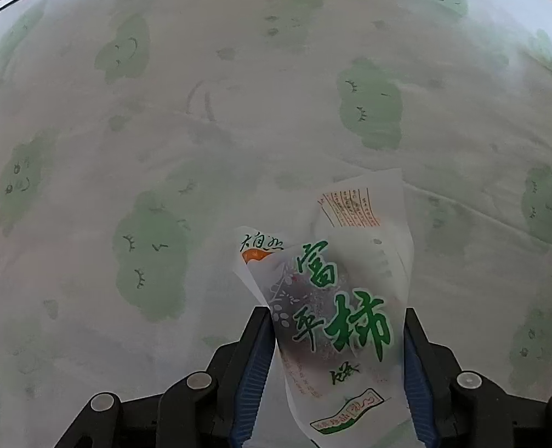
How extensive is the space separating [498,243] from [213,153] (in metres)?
0.192

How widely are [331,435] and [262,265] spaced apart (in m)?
0.071

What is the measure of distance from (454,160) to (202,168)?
0.529 ft

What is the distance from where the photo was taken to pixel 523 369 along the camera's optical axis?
17.2cm

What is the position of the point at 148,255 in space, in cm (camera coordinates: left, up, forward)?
(7.2, -1.7, 18.1)

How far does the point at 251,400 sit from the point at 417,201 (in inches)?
6.17

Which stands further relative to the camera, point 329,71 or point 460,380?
point 329,71

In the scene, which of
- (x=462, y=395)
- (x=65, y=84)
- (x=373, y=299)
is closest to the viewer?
(x=462, y=395)

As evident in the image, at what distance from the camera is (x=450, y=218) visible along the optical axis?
19.2cm

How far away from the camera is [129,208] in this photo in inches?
7.31

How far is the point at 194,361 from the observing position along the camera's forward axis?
0.170 m

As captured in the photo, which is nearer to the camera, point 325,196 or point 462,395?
point 462,395

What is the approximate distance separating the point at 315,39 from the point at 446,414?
233 mm

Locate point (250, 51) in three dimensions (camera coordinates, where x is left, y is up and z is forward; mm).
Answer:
(21, 117, 210)

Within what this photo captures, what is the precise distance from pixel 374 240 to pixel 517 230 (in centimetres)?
15.8

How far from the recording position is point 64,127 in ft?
0.637

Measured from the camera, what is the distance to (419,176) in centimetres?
19.7

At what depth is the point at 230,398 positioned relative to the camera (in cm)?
7.4

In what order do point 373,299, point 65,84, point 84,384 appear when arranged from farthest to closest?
point 65,84 → point 84,384 → point 373,299

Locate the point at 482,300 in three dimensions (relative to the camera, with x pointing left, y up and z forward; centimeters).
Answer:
(-12.9, -4.9, 18.2)

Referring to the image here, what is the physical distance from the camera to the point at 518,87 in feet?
0.716

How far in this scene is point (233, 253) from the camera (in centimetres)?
18.3

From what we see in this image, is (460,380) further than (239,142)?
No
